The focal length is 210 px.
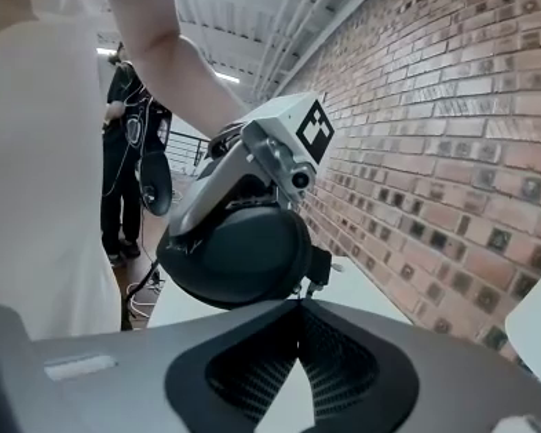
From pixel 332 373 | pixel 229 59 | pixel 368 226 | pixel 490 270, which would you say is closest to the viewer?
pixel 332 373

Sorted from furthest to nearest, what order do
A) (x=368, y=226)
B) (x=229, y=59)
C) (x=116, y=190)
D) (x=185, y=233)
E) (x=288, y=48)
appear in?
(x=229, y=59), (x=288, y=48), (x=116, y=190), (x=368, y=226), (x=185, y=233)

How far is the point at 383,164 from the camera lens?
2.253ft

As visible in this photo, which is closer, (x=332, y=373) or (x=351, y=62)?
(x=332, y=373)

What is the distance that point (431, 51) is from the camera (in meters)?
0.462

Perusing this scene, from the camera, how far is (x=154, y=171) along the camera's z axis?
136.7 centimetres

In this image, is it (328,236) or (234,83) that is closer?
(328,236)

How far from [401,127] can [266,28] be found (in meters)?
3.481

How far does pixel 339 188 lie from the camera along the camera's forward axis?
980 millimetres

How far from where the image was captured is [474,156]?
1.134 feet

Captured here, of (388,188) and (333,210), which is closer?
(388,188)

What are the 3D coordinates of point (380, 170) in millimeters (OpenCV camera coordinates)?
(409, -170, 696)

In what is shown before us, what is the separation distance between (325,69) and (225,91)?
68.07 inches

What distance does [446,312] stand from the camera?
36.7 cm

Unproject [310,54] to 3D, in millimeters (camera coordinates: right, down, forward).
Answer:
(453, -2050, 2160)

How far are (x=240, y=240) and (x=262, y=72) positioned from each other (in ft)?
14.975

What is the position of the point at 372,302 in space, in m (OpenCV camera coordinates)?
(0.282, 0.251, 0.531)

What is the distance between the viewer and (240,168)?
0.172m

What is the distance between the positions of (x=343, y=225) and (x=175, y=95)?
2.652 ft

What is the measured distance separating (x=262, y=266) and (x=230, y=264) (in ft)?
0.062

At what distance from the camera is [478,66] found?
1.006ft

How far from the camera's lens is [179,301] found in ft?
1.329

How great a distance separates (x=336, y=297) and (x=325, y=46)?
2235 millimetres
